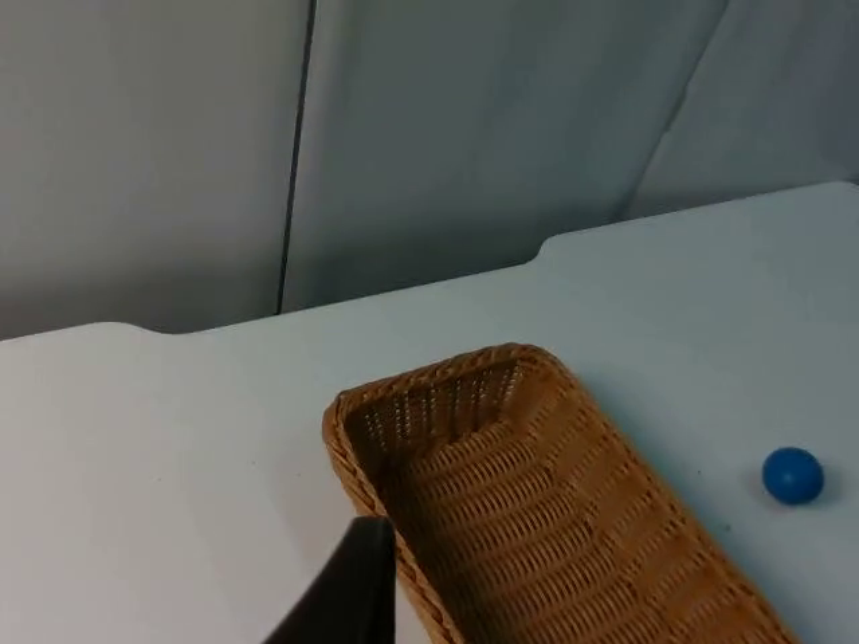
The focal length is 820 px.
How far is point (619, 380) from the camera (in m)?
0.711
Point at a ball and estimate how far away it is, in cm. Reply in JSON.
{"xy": [792, 475], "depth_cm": 62.7}
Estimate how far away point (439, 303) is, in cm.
73.5
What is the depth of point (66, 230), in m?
0.590
